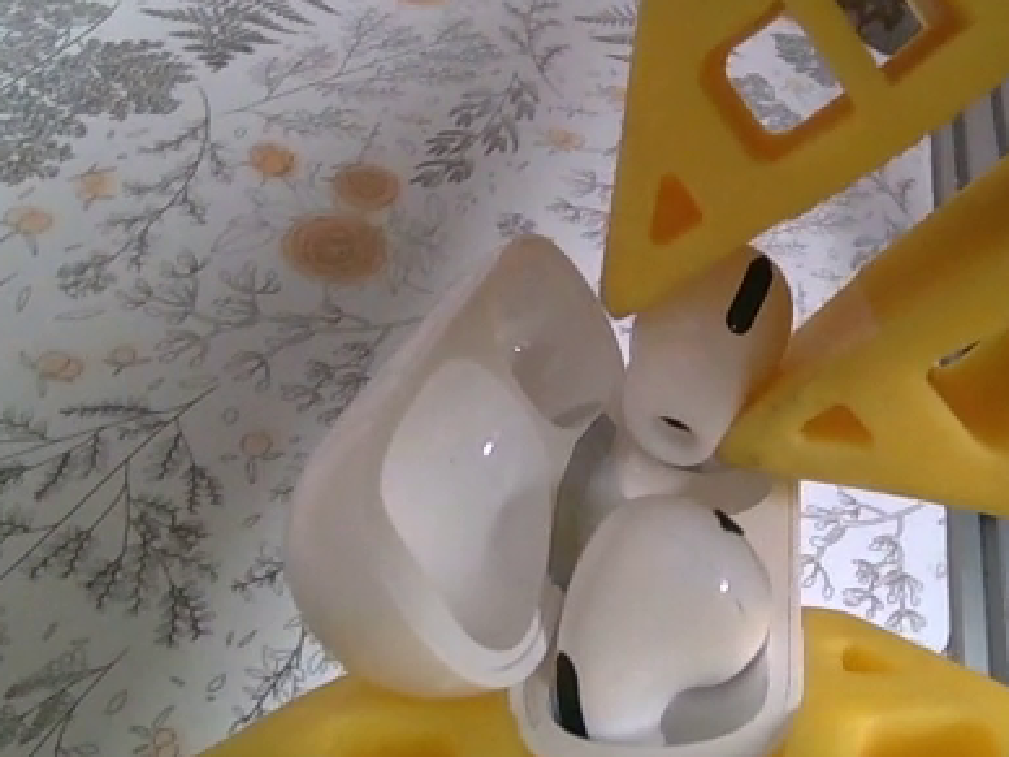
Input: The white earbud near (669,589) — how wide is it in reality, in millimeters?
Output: 14 millimeters
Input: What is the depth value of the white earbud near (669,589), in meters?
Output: 0.070 meters
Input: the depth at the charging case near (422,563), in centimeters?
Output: 6.8 centimeters
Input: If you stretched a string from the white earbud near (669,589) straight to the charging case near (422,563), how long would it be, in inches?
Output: 0.7 inches
